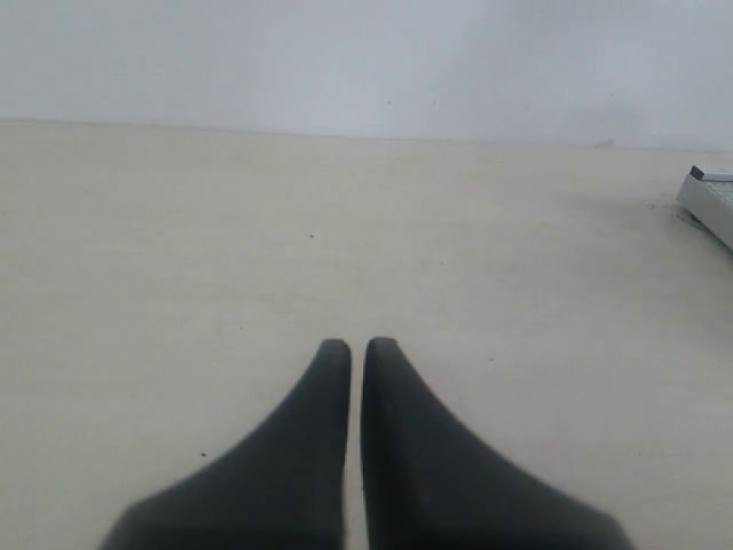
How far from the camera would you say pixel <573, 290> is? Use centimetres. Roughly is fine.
46 cm
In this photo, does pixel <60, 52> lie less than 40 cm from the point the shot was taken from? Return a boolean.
False
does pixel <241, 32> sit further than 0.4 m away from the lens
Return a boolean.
True
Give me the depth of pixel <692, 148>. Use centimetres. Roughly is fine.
74 cm
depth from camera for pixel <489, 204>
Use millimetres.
576 mm
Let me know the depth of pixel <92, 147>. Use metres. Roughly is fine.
0.62 m
